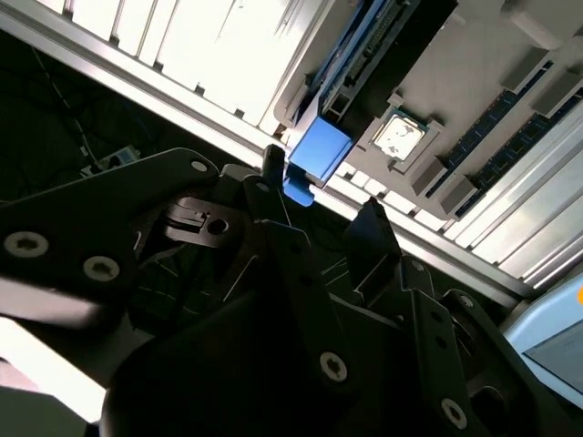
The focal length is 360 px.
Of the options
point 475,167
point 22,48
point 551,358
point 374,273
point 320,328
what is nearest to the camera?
point 320,328

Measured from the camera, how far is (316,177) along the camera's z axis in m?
0.186

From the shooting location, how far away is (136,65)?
30.9cm

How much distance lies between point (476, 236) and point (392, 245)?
30.0cm

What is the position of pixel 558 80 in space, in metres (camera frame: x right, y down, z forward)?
(0.215, -0.109, 0.285)

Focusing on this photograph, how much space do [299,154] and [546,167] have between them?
28.7cm

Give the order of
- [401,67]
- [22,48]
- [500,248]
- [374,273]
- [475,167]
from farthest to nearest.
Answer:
[22,48]
[500,248]
[475,167]
[401,67]
[374,273]

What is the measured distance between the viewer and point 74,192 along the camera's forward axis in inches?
3.01

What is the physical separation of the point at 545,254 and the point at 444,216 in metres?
0.131

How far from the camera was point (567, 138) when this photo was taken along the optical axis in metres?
0.322

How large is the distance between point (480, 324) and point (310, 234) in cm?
129.4

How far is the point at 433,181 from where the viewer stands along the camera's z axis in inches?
12.49

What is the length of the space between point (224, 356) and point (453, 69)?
0.304 meters

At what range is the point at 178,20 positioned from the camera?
0.290 meters

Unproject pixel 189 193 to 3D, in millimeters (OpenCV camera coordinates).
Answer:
(-28, -6, 100)

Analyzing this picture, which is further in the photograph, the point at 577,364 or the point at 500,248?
the point at 577,364

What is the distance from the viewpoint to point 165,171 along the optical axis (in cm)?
9.8

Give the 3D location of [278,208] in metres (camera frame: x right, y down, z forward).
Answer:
(-0.004, -0.002, 0.110)

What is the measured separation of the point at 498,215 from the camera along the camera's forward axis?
1.201 ft

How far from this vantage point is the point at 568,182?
0.343 meters

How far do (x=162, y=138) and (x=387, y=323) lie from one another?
1.252 m

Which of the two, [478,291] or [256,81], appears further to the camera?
[478,291]

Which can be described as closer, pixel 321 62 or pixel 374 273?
pixel 374 273
